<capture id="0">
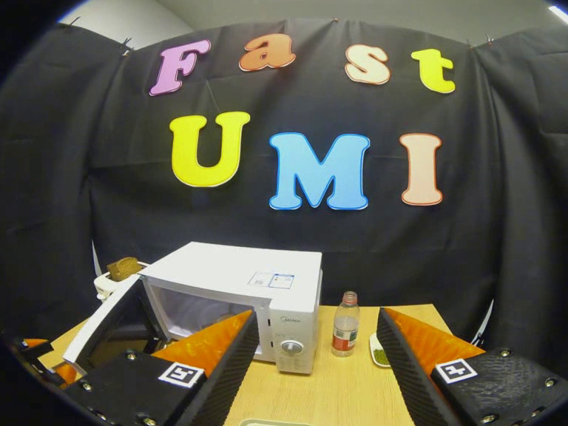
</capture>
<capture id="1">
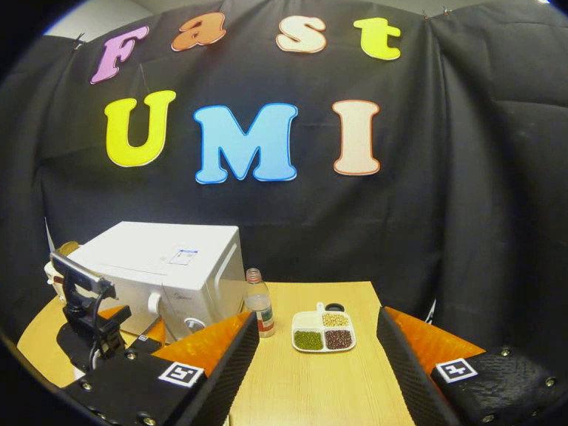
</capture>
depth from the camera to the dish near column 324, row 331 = 0.510 m
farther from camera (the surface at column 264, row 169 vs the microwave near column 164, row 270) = the surface at column 264, row 169
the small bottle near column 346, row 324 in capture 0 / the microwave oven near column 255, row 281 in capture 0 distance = 0.227 m
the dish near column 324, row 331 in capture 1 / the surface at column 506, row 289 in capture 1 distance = 0.561 m
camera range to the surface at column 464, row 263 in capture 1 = 0.583 m
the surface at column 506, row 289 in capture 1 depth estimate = 0.428 m
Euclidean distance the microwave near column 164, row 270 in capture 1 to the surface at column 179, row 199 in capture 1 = 0.449 m
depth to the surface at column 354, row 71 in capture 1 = 0.677 m
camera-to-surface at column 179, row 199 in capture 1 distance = 0.789 m
